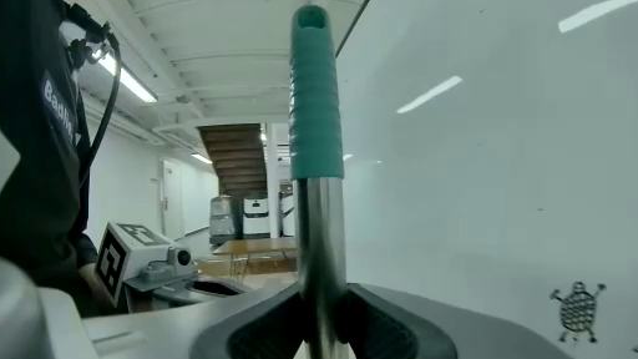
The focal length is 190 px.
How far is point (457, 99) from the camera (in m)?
0.20
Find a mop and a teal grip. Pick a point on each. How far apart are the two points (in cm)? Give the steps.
Mop: at (318, 242), depth ~ 7.8 cm
Teal grip: at (315, 90), depth ~ 7.6 cm
Difference in the image plane ~ 6.6 cm
Depth difference = 7.8 - 7.6 = 0.2 cm
Straight-line distance = sqrt(difference in the image plane**2 + depth difference**2) = sqrt(6.6**2 + 0.2**2) = 6.6 cm
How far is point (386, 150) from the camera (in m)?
0.36
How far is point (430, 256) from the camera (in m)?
0.26
